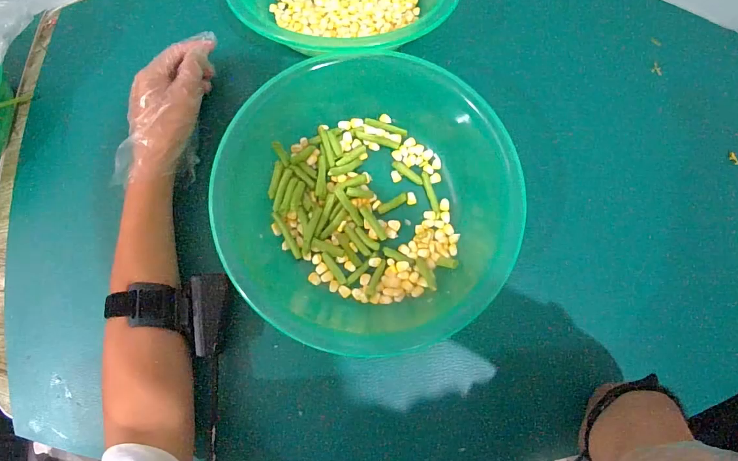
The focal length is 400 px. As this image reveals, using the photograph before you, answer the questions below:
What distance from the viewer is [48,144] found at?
357 millimetres

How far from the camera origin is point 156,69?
30.2 cm

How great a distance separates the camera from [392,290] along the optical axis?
34.0 centimetres

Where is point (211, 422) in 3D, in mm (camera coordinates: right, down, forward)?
(-134, 169, 301)

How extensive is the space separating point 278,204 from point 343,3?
0.769ft

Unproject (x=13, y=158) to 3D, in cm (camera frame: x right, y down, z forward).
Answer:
(-44.8, -9.8, 35.6)

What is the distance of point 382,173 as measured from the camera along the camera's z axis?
1.184 ft

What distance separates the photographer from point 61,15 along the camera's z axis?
39.6cm

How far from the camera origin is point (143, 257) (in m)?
0.288

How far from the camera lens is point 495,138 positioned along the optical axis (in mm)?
303

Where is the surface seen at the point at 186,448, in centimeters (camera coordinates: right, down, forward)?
(-14.3, 17.7, 26.5)

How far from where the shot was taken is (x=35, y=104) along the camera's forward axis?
1.214 feet

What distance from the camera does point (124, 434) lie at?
24.3cm
